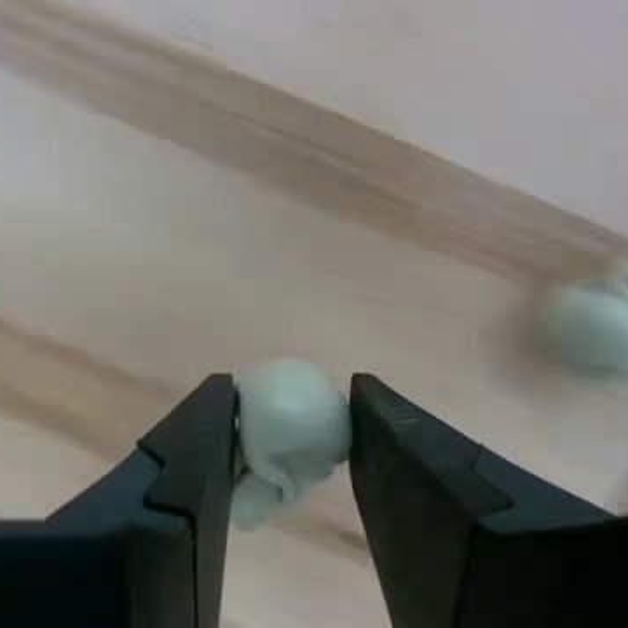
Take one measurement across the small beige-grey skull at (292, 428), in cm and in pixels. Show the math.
Real size ≈ 2.8 cm
Edge pixels: (290, 503), (295, 360)
Apparent size = √((295 - 290)² + (503 - 360)²) = 143 px
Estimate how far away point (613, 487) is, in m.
0.129
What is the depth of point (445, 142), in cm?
11.7
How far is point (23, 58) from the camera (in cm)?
12.7
